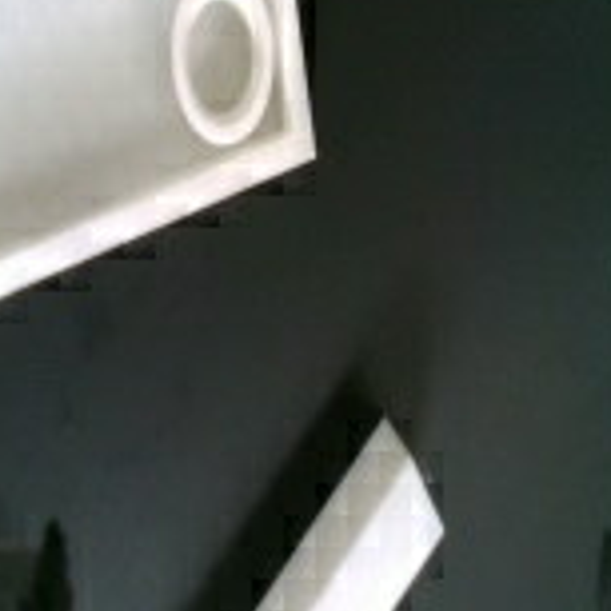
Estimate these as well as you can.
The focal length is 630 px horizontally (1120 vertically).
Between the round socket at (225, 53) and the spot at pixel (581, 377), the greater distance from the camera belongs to the spot at pixel (581, 377).
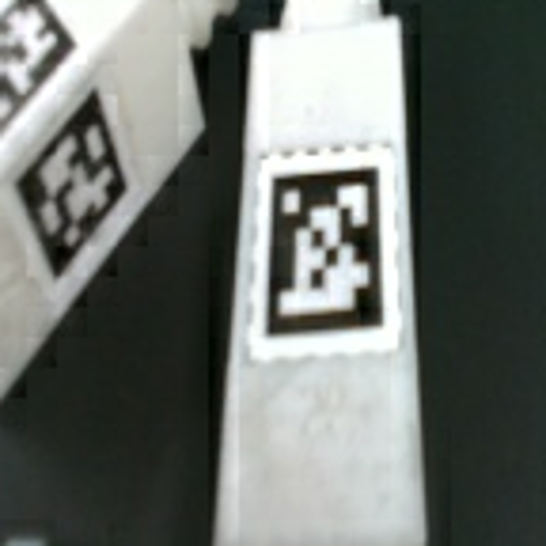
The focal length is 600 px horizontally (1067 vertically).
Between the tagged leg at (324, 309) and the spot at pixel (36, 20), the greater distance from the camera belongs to the spot at pixel (36, 20).
